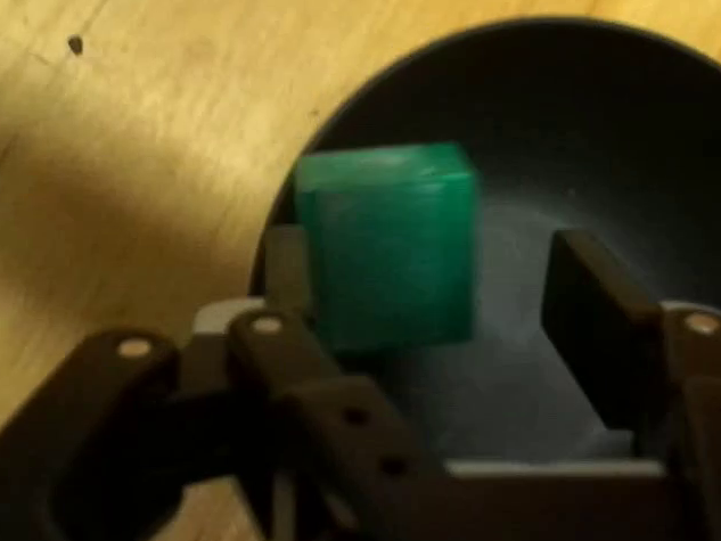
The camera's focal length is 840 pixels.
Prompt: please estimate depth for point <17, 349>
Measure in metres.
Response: 0.261 metres

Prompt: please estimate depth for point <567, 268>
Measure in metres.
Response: 0.163 metres

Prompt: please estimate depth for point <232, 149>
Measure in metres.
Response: 0.279 metres

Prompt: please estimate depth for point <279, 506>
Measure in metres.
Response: 0.108 metres

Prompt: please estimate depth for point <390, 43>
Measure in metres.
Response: 0.292 metres

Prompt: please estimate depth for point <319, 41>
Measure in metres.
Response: 0.288 metres

